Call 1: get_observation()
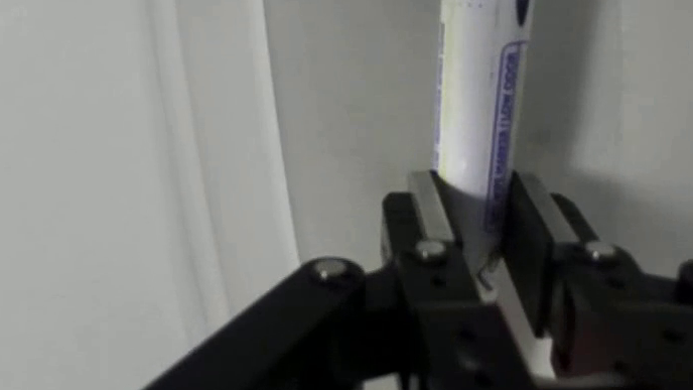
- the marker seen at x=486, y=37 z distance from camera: 14.8 cm.
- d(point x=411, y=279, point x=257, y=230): 7.5 cm.
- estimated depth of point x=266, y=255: 19.6 cm.
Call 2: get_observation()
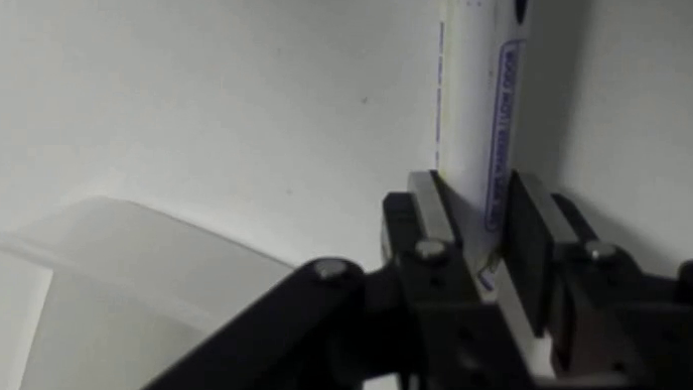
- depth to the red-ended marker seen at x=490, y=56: 15.1 cm.
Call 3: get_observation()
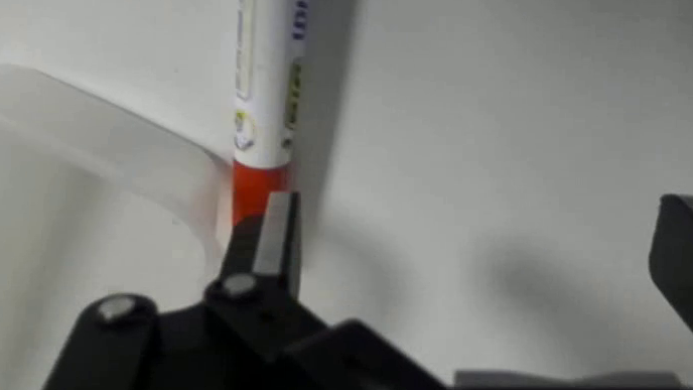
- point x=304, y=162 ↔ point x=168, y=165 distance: 4.4 cm.
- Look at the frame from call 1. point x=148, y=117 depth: 18.1 cm.
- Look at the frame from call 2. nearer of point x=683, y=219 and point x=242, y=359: Point x=242, y=359.
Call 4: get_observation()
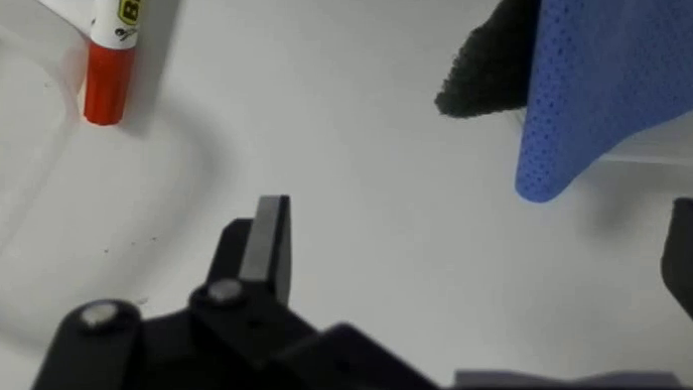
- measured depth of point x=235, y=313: 11.4 cm.
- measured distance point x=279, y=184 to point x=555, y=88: 15.5 cm.
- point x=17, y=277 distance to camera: 35.9 cm.
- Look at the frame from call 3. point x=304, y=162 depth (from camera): 23.5 cm.
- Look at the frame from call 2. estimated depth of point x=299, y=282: 12.0 cm.
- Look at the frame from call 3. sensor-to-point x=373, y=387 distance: 9.2 cm.
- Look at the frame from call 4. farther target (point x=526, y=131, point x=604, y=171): Point x=604, y=171.
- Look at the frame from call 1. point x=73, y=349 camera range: 20.6 cm.
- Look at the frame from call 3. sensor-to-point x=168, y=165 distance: 23.8 cm.
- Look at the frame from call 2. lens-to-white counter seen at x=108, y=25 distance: 18.4 cm.
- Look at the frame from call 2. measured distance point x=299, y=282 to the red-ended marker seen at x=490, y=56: 6.4 cm.
